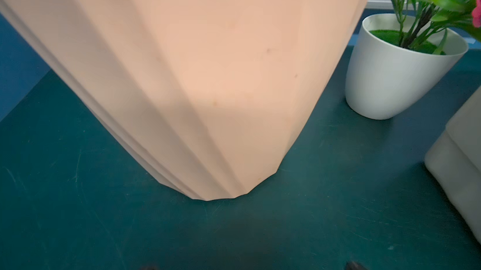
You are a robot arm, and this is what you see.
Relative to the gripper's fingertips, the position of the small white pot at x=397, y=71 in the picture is higher.
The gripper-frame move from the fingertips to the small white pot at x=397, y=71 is 13.9 cm to the right, 7.2 cm up and 13.7 cm forward.
